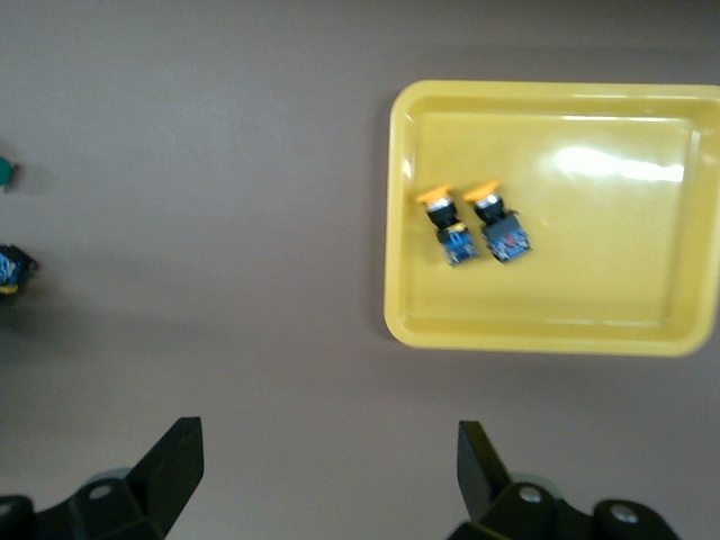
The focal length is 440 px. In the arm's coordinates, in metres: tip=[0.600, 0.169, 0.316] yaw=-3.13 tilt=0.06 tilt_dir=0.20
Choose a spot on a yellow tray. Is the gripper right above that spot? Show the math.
Yellow tray: pixel (605, 168)
Spot straight below the gripper: (367, 289)
Offset right in the image ≈ 0.247 m
Offset up in the image ≈ 0.126 m
Image right, in the arm's axes = (cos(yaw), sin(yaw)) = (cos(-3.13), sin(-3.13)) = (-1.000, -0.012)
Image up, in the arm's axes = (-sin(yaw), cos(yaw)) = (0.012, -1.000)
Move = offset right × image right + offset up × image up = 0.247 × (-1.000, -0.012) + 0.126 × (0.012, -1.000) = (-0.245, -0.129) m
Target = tip + move = (0.600, 0.169) + (-0.245, -0.129) = (0.355, 0.040) m
Distance to move = √((-0.245)² + (-0.129)²) = 0.277 m
Lined up (within 0.02 m)? 0.277 ≥ 0.02, so no
